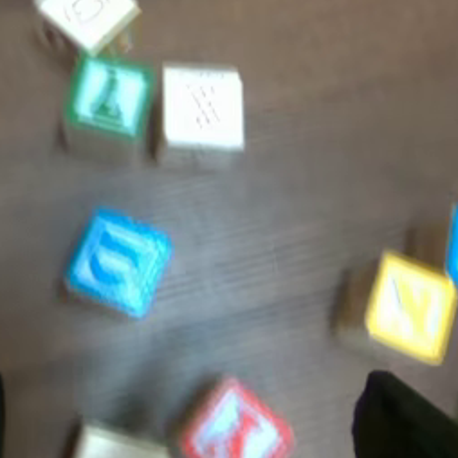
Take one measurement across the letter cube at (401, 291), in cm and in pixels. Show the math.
Actual size ≈ 3.4 cm
Edge pixels: (387, 348), (410, 259)
Apparent size = √((410 − 387)² + (348 − 259)²) = 92 px
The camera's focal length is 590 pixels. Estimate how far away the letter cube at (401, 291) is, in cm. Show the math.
Depth = focal length × actual size ÷ apparent size = 590 × 3.4 ÷ 92 = 21.8 cm
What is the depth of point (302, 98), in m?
0.265
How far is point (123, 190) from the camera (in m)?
0.245
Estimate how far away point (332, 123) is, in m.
0.263
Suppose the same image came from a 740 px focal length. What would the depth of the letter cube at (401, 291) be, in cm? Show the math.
Depth = focal length × actual size ÷ apparent size = 740 × 3.4 ÷ 92 = 27.3 cm
